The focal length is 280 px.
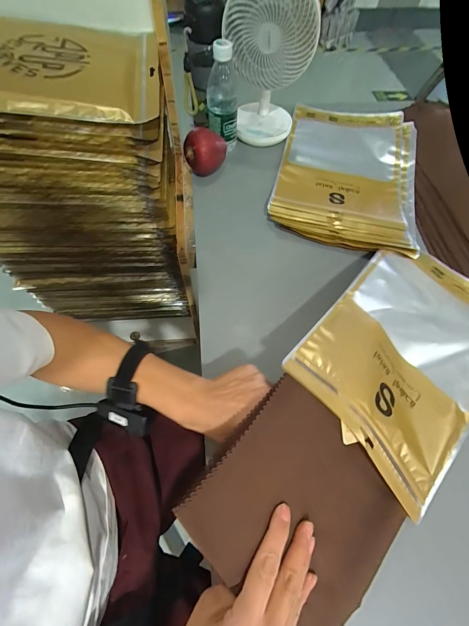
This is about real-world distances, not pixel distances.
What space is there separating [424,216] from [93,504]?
724mm

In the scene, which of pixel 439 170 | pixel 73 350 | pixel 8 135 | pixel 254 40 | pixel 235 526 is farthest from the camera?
pixel 439 170

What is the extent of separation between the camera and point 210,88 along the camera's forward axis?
0.543 meters

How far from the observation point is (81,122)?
0.361m

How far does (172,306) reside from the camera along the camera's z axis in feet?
2.574

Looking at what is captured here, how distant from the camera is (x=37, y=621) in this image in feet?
0.862

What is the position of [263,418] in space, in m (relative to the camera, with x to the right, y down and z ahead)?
(0.029, 0.105, 0.282)

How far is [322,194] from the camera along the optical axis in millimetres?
560

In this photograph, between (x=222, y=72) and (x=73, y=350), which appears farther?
(x=222, y=72)

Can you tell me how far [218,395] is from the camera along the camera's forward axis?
0.324m

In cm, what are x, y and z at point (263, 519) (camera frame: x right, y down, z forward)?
(2.6, 18.5, 25.5)

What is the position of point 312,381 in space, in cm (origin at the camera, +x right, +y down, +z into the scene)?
(8.9, 7.8, 32.4)

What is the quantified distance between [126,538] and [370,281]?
1.588ft

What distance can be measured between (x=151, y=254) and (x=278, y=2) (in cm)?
46.6

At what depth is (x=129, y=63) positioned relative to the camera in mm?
451

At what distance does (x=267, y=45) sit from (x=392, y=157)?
1.102 ft

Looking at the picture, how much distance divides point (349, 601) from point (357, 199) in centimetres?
58.7

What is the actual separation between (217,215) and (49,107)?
282 millimetres

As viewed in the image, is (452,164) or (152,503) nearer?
(152,503)

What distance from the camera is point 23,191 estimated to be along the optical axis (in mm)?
437

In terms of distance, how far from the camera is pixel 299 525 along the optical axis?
0.908 ft

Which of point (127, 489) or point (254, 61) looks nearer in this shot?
point (127, 489)

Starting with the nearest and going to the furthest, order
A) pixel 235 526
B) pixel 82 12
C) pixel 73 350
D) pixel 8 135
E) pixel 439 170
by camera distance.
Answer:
pixel 235 526 → pixel 73 350 → pixel 8 135 → pixel 82 12 → pixel 439 170
